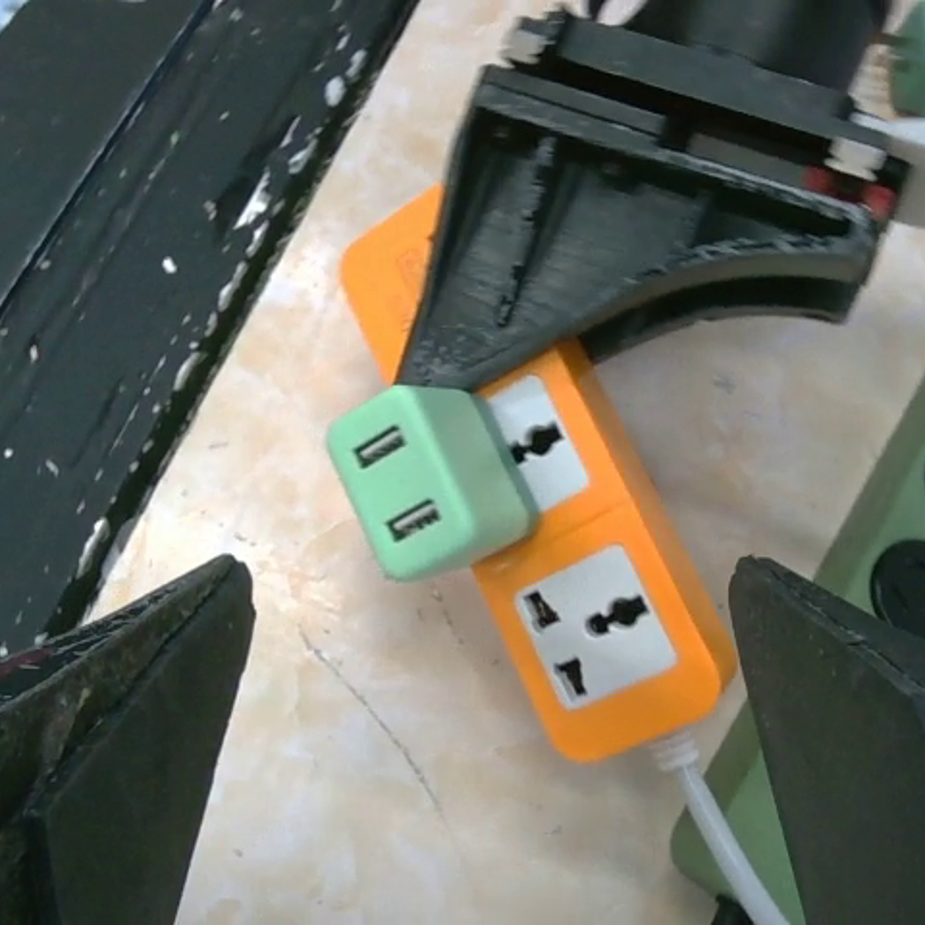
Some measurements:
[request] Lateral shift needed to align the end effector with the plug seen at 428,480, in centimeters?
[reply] Measured sideways from the fingers, the position of the plug seen at 428,480 is 1.5 cm to the left.
